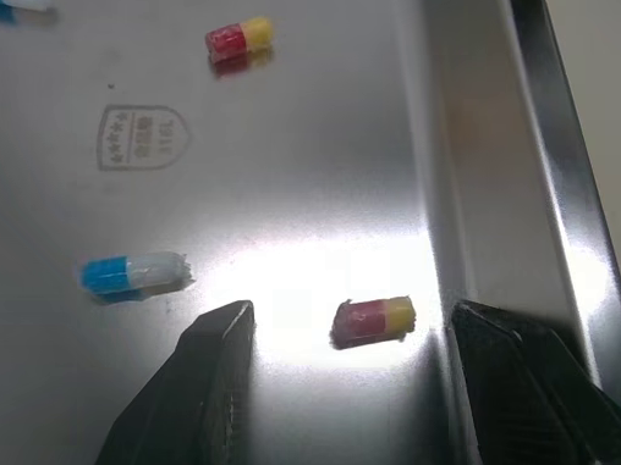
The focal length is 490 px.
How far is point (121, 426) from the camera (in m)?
0.067
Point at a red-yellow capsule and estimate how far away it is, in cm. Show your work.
Position in the image: (234, 40)
Opposite edges: (208, 48), (273, 29)
Size in the image = √((273 - 208)² + (48 - 29)²) = 68 px
Actual size ≈ 1.8 cm
Distance from the camera = focal length · actual size / size in the image = 490 · 1.8 / 68 = 13.0 cm
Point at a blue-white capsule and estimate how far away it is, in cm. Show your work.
Position in the image: (128, 272)
Opposite edges: (80, 278), (188, 267)
Size in the image = √((188 - 80)² + (278 - 267)²) = 109 px
Actual size ≈ 2.2 cm
Distance from the camera = focal length · actual size / size in the image = 490 · 2.2 / 109 = 9.9 cm
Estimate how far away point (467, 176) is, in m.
0.110
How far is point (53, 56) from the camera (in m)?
0.128
